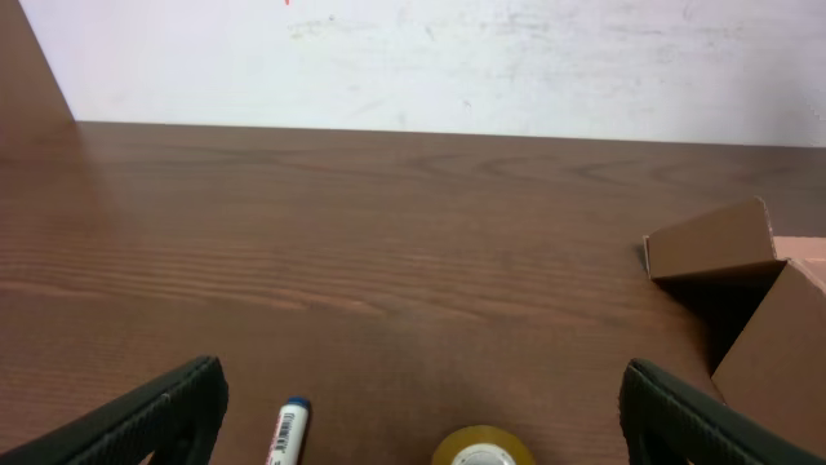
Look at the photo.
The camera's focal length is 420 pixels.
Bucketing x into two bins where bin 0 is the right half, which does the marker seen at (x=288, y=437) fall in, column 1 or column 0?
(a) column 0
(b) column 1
(b)
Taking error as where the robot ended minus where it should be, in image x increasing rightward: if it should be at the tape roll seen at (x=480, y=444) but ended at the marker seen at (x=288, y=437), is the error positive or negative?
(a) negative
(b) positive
(a)
